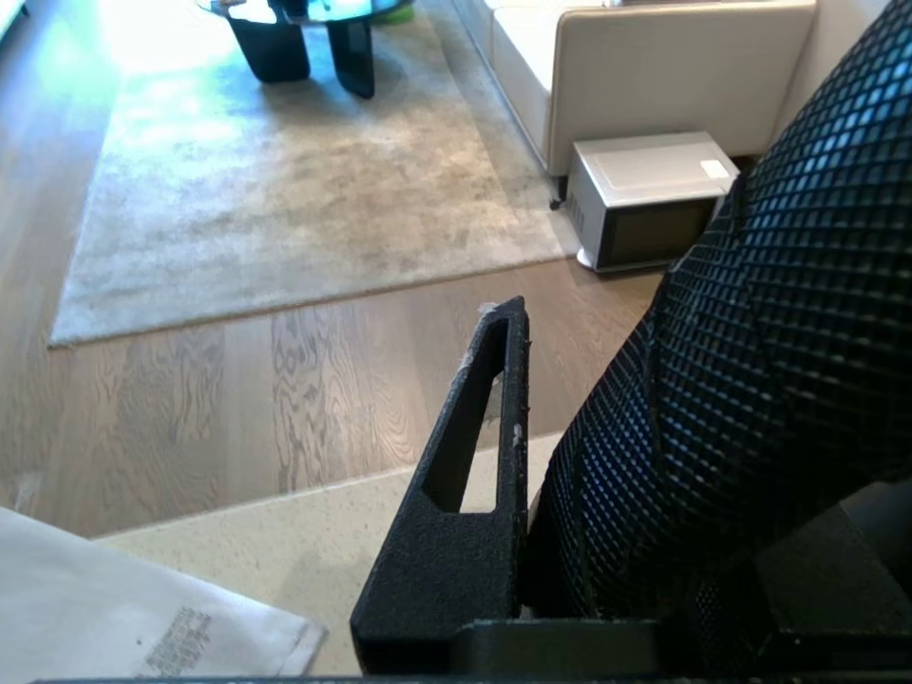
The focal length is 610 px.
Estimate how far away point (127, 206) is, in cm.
218.4
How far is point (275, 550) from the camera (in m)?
0.516
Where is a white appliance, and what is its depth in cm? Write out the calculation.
Pixel: (650, 181)
Endpoints: (648, 136), (658, 264)
Apparent span = √((658 - 648)² + (264 - 136)²) = 128 px
Physical span ≈ 41.2 cm
Depth = focal length × physical span / apparent span = 610 × 41.2 / 128 = 196.3 cm
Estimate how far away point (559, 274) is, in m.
1.990
